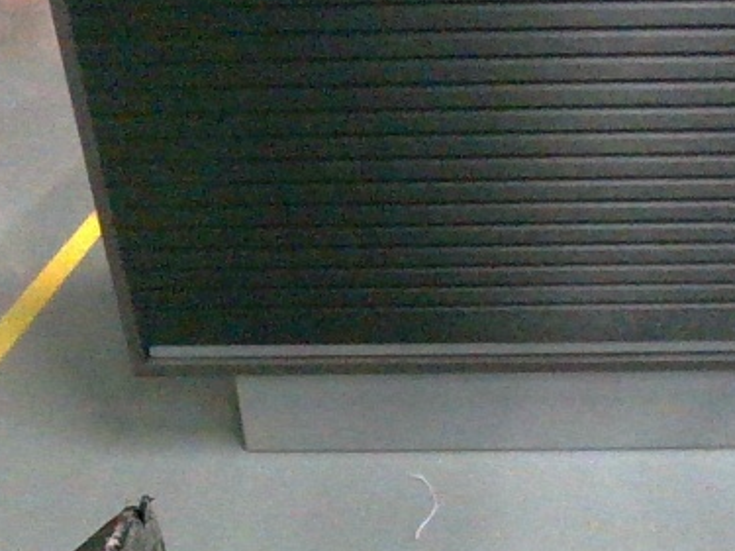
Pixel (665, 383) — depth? 81.5 cm
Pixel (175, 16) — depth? 66.8 cm
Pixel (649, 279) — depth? 75.8 cm
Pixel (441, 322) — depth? 80.1 cm
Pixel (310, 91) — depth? 71.1 cm
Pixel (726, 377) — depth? 80.7 cm
